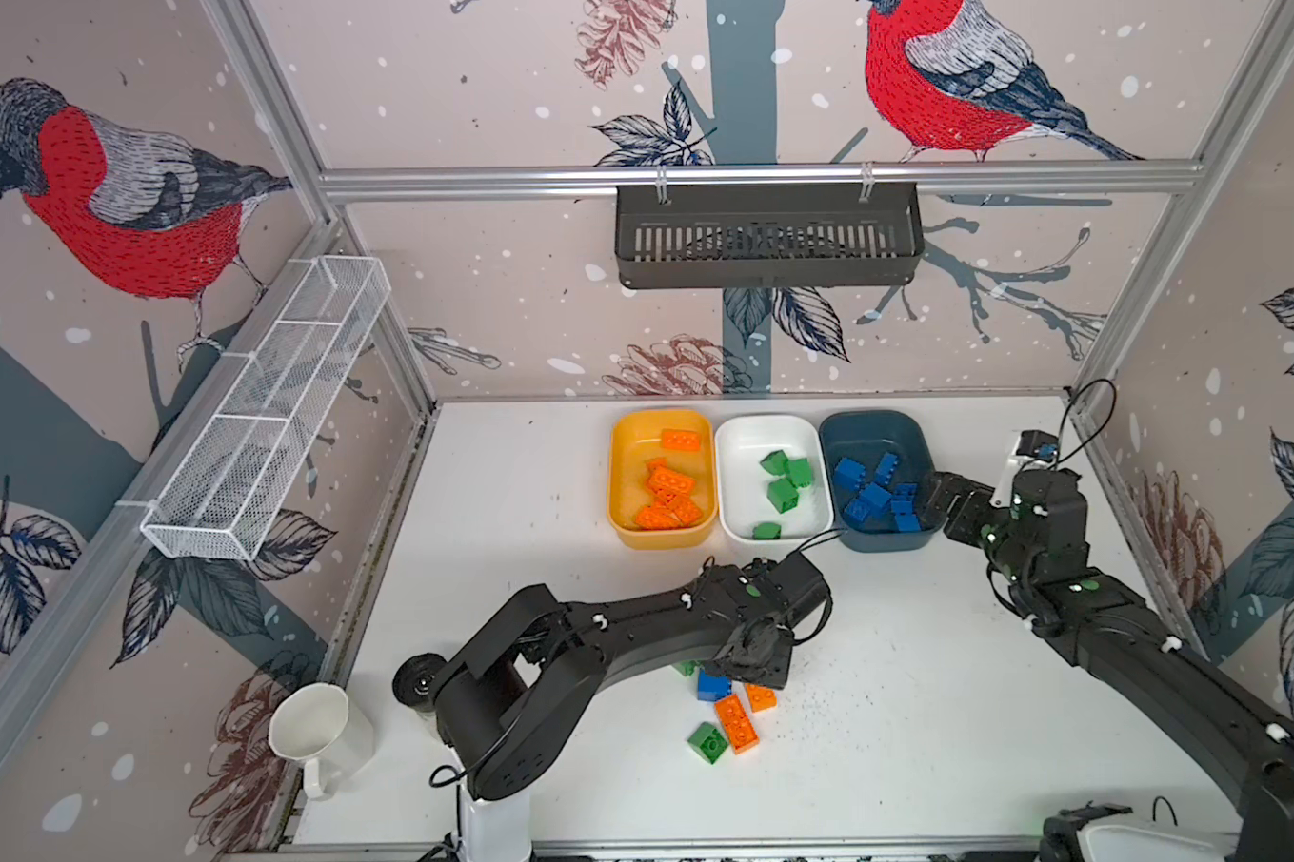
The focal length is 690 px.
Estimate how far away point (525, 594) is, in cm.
51.1
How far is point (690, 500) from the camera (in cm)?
107.7
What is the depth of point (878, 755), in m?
0.848
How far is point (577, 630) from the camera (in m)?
0.507
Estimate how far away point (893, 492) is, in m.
1.056
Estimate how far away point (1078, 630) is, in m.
0.597
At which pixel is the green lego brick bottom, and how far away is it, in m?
(706, 734), 0.839 m
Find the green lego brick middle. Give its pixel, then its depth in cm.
(801, 470), 108.7 cm
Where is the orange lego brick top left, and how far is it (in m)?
(658, 515), 1.055 m
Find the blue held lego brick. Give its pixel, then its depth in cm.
(874, 511), 105.4 cm
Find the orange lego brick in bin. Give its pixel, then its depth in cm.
(672, 439), 115.9 cm
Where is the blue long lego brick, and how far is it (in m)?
(887, 464), 1.099 m
